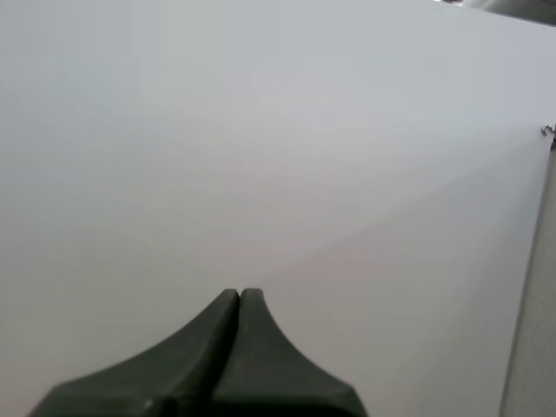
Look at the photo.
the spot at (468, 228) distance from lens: 50.4 cm
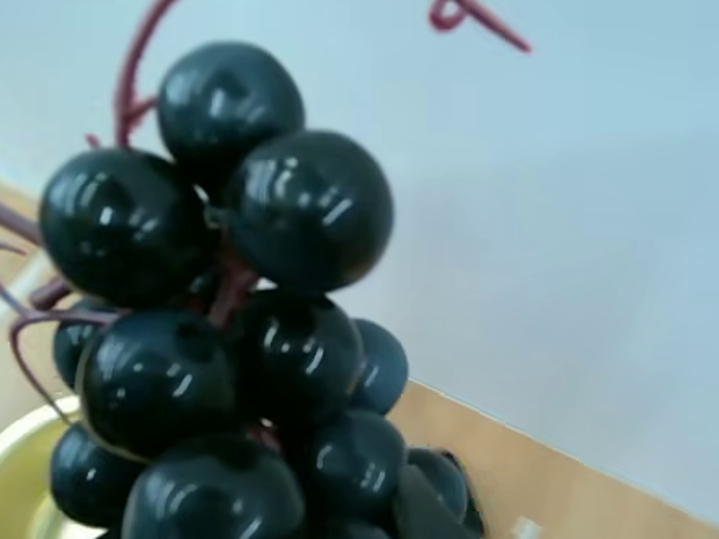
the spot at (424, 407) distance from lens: 47.3 cm
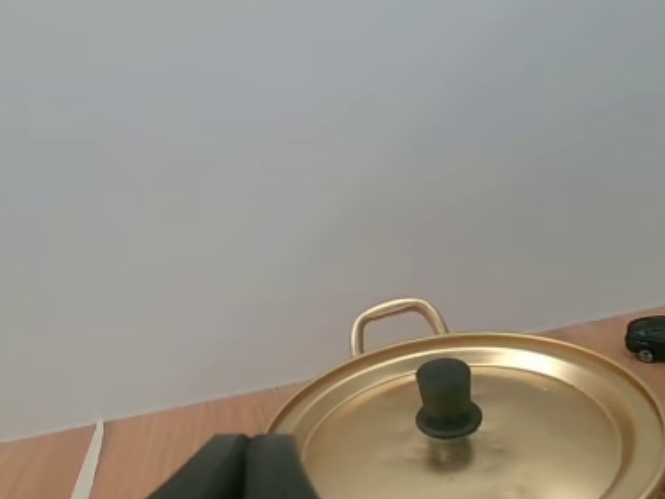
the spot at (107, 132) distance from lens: 43.9 cm
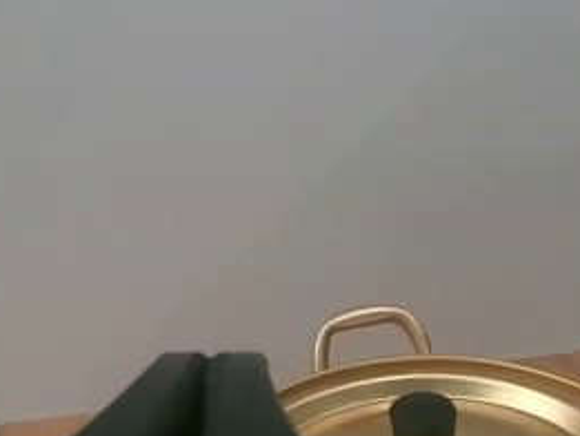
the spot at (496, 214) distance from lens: 49.3 cm
